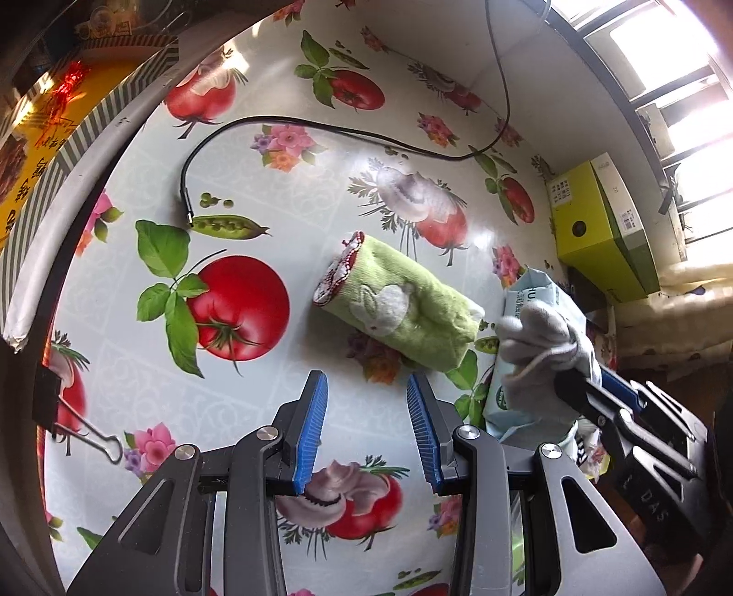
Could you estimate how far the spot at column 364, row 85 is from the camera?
about 24.2 cm
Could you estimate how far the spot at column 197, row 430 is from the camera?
about 14.3 cm
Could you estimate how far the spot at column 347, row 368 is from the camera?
about 19.0 cm
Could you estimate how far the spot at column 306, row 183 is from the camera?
about 19.8 cm
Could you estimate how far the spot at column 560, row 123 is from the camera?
about 28.7 cm
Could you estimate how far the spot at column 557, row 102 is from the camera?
about 25.6 cm
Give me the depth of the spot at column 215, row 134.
about 16.8 cm
